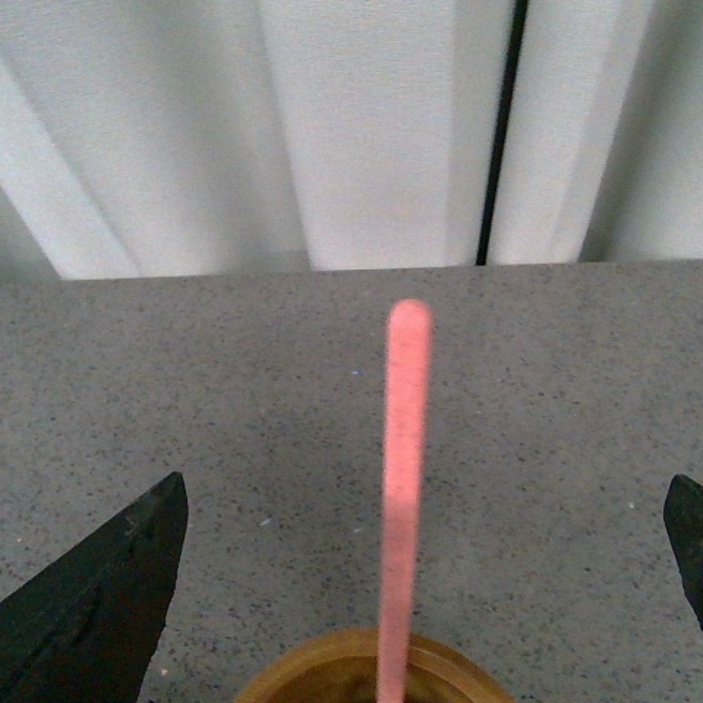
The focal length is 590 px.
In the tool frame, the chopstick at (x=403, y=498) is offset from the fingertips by 0.1 centimetres left, 0.9 centimetres down and 0.7 centimetres forward.
